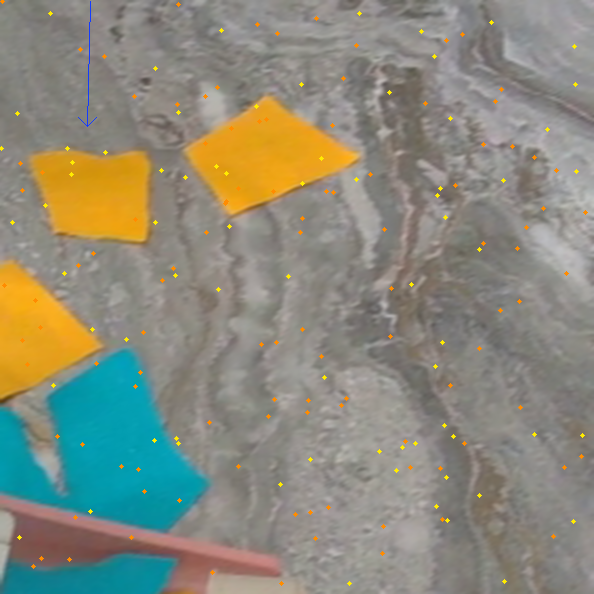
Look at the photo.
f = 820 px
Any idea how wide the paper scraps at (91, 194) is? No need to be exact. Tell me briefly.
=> It's about 43mm across.
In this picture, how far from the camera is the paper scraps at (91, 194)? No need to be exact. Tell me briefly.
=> 330mm, roughly.
